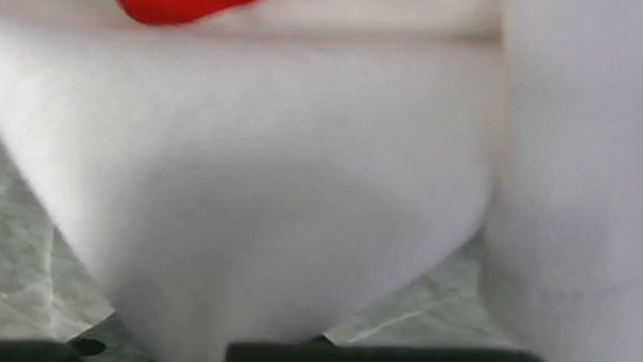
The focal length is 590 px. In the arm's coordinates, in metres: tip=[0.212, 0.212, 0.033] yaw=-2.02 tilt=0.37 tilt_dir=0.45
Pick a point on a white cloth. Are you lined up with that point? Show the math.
White cloth: at (256, 166)
Spot straight below the gripper: (249, 184)
Offset right in the picture ≈ 0.013 m
Offset up in the picture ≈ 0.037 m
Picture right, in the arm's axes = (cos(yaw), sin(yaw)) = (cos(-2.02), sin(-2.02)) = (-0.434, -0.901)
Picture up, in the arm's axes = (-sin(yaw), cos(yaw)) = (0.901, -0.434)
Move = offset right × picture right + offset up × picture up = 0.013 × (-0.434, -0.901) + 0.037 × (0.901, -0.434) = (0.028, -0.028) m
Goal = tip + move = (0.212, 0.212) + (0.028, -0.028) = (0.240, 0.184) m
Distance to move = √(0.028² + (-0.028)²) = 0.040 m
Lined up (within 0.02 m)? 0.040 ≥ 0.02, so no
